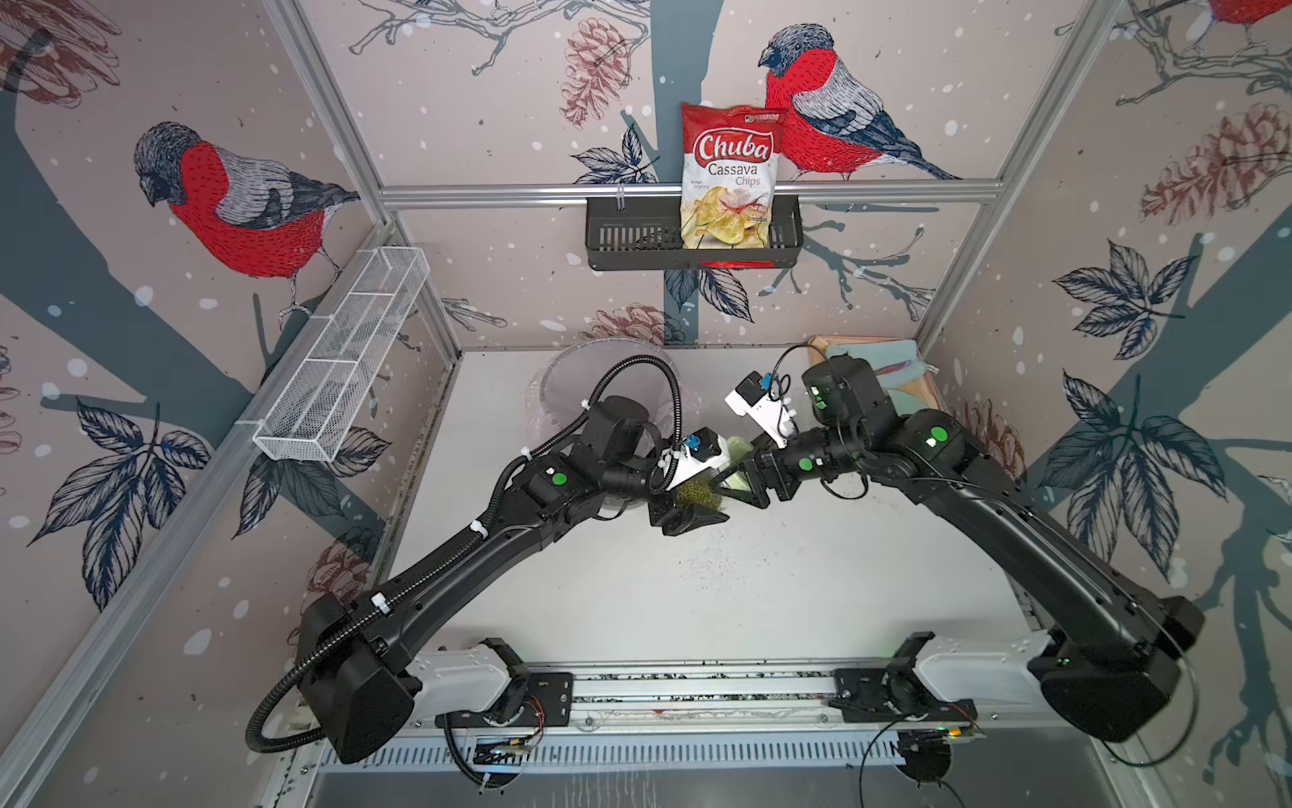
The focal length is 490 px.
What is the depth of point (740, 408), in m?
0.60
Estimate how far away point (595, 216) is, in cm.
95.6
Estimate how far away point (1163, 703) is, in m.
0.36
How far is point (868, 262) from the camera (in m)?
1.12
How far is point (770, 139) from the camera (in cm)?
86.3
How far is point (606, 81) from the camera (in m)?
0.85
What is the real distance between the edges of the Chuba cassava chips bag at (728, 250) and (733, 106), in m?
0.25
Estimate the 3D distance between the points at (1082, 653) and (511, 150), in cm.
106.4
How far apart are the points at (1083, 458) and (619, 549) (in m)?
0.80
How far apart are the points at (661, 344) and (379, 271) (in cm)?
65.4
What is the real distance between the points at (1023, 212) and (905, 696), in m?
0.89
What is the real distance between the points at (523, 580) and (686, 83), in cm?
92.6
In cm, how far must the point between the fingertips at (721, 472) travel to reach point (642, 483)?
11.5
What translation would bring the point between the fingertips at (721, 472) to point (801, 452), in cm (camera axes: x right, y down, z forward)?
8.1, -3.8, -9.0
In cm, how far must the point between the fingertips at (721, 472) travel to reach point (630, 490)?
13.1
